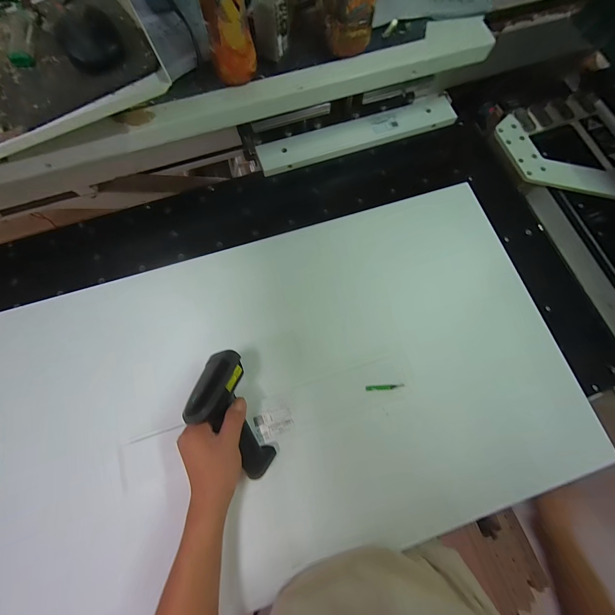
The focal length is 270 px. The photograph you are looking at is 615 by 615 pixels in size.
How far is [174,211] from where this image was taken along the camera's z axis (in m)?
0.52

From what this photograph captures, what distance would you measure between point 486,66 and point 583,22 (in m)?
0.27

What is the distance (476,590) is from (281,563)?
24.7 centimetres

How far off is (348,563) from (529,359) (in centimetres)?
42.7

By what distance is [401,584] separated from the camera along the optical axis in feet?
0.99

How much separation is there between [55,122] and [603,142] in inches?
37.09

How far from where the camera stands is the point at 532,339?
471mm

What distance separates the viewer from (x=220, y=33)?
35.9 cm

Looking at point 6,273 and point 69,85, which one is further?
point 6,273

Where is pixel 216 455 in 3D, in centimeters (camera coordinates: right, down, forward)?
(-10.7, 17.6, 32.4)

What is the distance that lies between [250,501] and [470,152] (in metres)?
0.76

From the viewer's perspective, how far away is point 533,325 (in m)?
0.47

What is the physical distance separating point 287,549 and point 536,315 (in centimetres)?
53.3

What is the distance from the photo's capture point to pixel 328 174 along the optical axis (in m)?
0.55

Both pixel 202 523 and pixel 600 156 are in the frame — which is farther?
pixel 600 156

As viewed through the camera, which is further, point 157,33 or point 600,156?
point 600,156

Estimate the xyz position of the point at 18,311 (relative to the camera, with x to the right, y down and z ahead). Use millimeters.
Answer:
(-467, 6, 442)

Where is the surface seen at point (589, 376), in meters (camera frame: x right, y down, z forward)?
(0.514, 0.126, 0.498)

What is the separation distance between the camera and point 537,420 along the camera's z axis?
1.508ft

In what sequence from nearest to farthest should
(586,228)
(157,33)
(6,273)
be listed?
(157,33), (6,273), (586,228)

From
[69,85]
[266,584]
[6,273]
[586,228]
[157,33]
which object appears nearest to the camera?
[69,85]

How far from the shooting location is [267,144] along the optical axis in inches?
20.91

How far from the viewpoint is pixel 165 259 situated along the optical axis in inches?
19.60
